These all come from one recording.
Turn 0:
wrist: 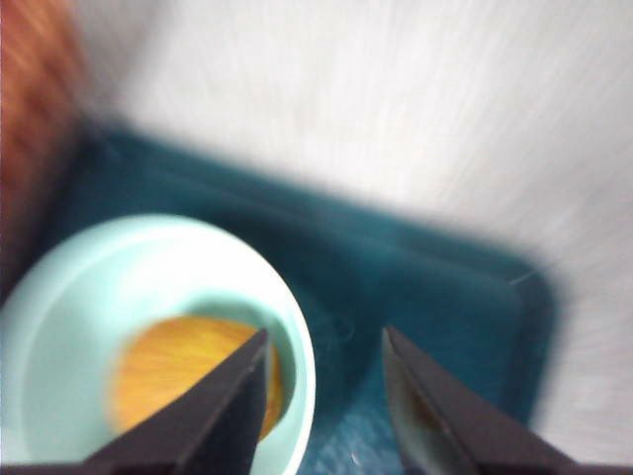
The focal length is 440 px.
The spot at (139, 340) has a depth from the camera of 183 mm.
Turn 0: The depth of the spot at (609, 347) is 200 mm.
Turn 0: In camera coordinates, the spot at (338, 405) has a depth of 203 mm.
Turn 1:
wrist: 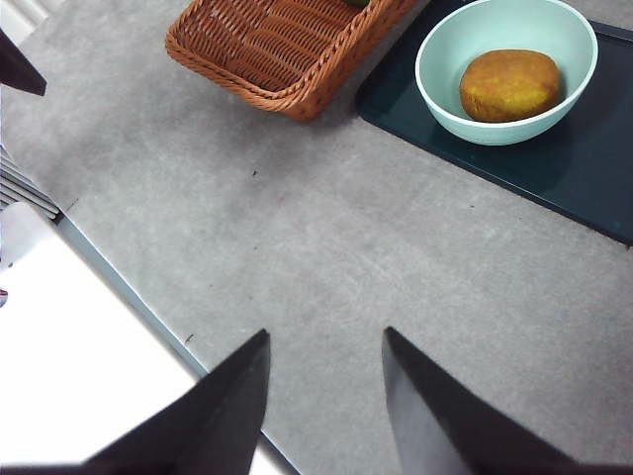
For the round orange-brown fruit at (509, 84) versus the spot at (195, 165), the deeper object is the spot at (195, 165).
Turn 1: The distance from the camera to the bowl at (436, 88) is 352 mm.
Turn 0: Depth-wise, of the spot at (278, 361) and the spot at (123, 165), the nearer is the spot at (278, 361).
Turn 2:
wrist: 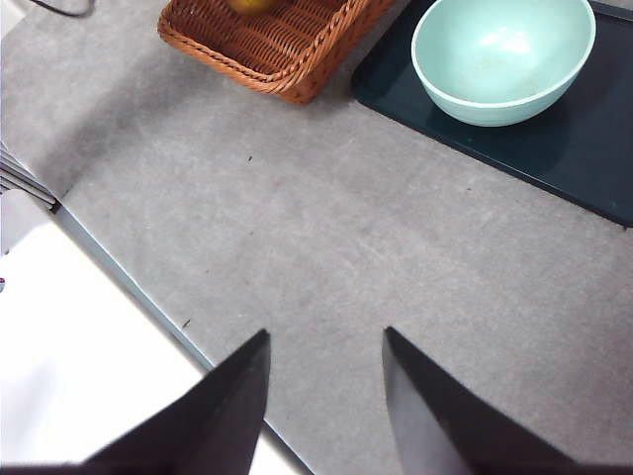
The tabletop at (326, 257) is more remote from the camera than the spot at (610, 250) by 59 mm.
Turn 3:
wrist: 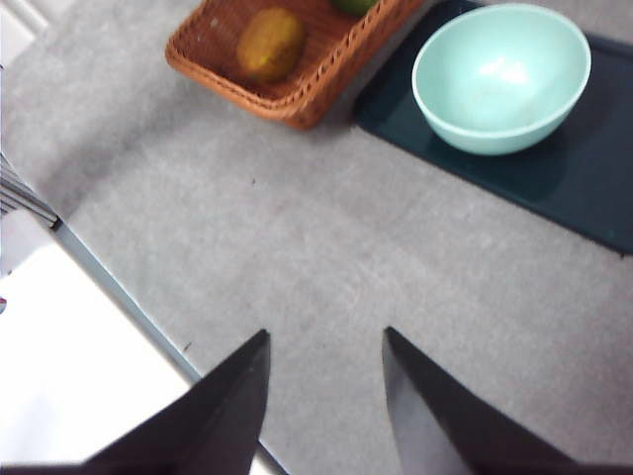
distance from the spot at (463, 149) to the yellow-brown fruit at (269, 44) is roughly 203 mm
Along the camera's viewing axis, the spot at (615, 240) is 298 mm out.
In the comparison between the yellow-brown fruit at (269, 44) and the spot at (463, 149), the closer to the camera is the spot at (463, 149).
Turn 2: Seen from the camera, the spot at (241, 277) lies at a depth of 367 mm.
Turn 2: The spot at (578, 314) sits 283 mm from the camera.
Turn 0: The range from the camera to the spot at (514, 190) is 220 mm.
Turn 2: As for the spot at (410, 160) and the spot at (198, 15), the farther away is the spot at (198, 15).
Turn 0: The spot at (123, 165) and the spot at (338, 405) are 166 mm apart.
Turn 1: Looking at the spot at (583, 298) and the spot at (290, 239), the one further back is the spot at (290, 239).
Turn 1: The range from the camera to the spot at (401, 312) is 322 mm.
